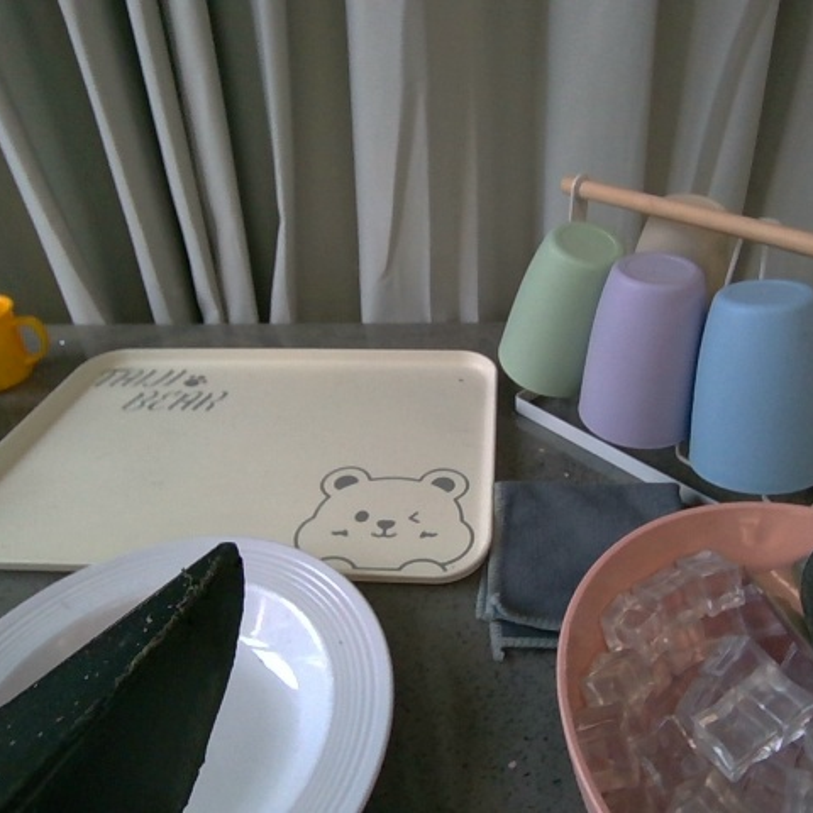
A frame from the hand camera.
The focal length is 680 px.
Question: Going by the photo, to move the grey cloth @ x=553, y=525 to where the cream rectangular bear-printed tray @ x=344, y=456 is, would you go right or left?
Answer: Left.

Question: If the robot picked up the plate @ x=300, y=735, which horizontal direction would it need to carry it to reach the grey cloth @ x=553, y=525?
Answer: Right.

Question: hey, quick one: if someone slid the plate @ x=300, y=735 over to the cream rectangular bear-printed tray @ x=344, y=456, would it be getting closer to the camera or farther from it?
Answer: Farther.

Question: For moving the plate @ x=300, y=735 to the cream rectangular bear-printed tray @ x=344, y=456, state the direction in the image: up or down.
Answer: Up.

